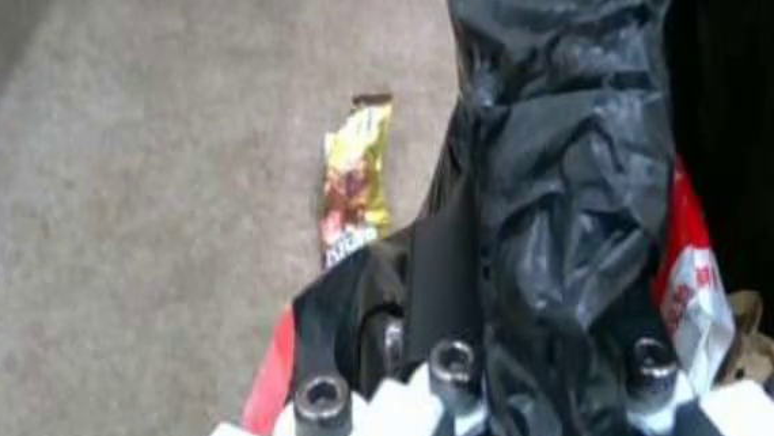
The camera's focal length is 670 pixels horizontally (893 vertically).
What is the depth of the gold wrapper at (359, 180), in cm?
70.1
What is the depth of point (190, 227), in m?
0.646
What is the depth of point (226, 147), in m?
0.718
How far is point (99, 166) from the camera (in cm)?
66.8
